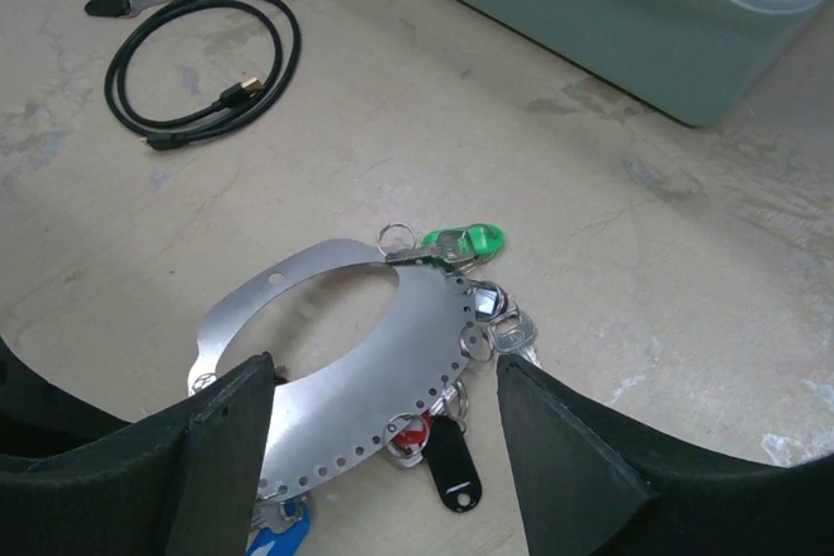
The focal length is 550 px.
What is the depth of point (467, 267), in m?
0.33
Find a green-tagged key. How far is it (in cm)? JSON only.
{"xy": [482, 238], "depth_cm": 33.0}
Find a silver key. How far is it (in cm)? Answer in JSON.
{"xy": [138, 4], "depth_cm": 48.6}
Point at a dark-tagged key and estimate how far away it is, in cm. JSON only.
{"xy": [451, 466], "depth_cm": 27.8}
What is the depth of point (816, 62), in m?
0.35
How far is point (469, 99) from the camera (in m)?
0.38
